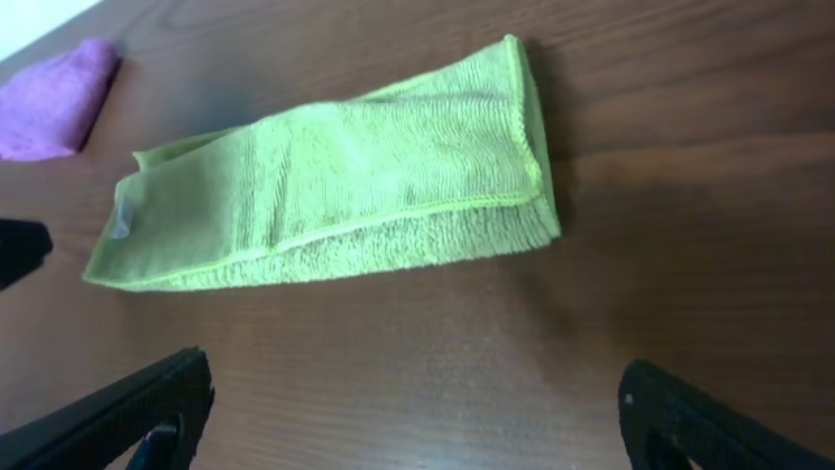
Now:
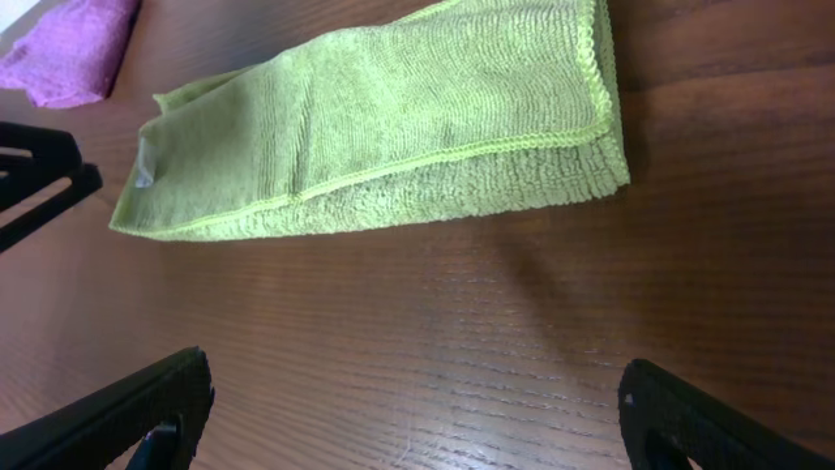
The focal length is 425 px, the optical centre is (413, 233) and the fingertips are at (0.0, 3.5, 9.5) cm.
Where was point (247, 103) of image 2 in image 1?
[227, 163]
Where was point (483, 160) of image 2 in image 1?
[441, 216]
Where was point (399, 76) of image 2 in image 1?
[368, 145]
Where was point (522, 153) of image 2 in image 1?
[473, 211]
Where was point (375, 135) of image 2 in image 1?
[346, 194]
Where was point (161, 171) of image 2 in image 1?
[137, 224]
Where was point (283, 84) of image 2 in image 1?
[263, 147]
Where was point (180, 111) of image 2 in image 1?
[159, 168]
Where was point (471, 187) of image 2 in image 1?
[431, 239]
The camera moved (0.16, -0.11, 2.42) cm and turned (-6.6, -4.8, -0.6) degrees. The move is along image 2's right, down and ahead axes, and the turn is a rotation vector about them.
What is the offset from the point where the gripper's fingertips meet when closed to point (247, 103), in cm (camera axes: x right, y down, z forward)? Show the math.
In image 1: (227, 163)
Lens distortion: small
Corrected for the turn = (227, 163) rotated by (6.6, 4.8, 0.6) degrees = (265, 113)
Shift in x = 265 - 247 = 18 px
Pixels from centre = 265 - 413 = -148 px
Depth = (focal length × move right - pixels from centre × move ahead) / shift = (425 × 0.16 - (-148) × 2.42) / 18 = (68 - (-358.16)) / 18 = 426.16 / 18 = 23.7 cm
Right of the camera ≈ -9.4 cm
Down from the camera ≈ -7.3 cm
From the fingertips = (right, down, depth) - fingertips = (-9.4, -7.3, 23.7) - (0.0, 3.5, 9.5) = (-9.4, -10.8, 14.2) cm
Would closing now pinch that exact spot? no
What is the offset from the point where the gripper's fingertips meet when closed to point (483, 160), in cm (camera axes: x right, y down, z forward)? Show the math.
In image 1: (441, 216)
Lens distortion: small
Corrected for the turn = (441, 216) rotated by (6.6, 4.8, 0.6) degrees = (478, 167)
Shift in y = 167 - 160 = 7 px, too small to triangulate
Depth by eye ≈ 15.6 cm
Right of the camera = (x - centre x) × depth / focal length = (483 - 413) × 15.6 / 425 = 2.6 cm
Down from the camera = (y - centre y) × depth / focal length = (160 - 233) × 15.6 / 425 = -2.7 cm
From the fingertips = (right, down, depth) - fingertips = (2.6, -2.7, 15.6) - (0.0, 3.5, 9.5) = (2.6, -6.2, 6.1) cm
Would closing now pinch that exact spot? no
